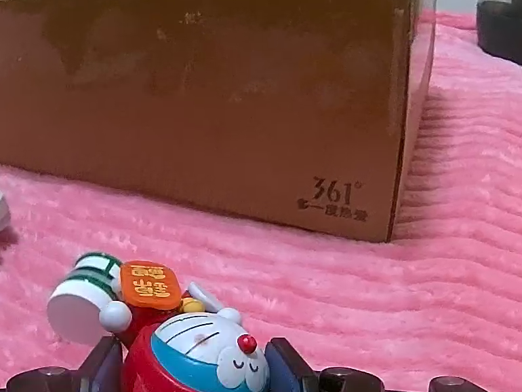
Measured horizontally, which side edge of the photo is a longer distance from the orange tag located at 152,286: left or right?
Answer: Right
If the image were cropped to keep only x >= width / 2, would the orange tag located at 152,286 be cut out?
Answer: Yes
